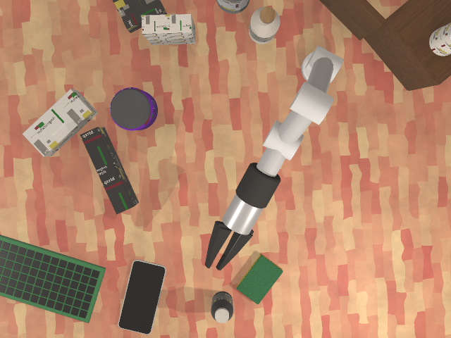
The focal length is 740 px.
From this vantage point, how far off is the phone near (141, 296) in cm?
about 166 cm
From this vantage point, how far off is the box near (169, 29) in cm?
about 145 cm
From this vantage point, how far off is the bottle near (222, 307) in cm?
about 156 cm
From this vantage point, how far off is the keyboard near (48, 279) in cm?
about 165 cm
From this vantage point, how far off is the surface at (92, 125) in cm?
about 165 cm
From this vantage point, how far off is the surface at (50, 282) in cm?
about 166 cm
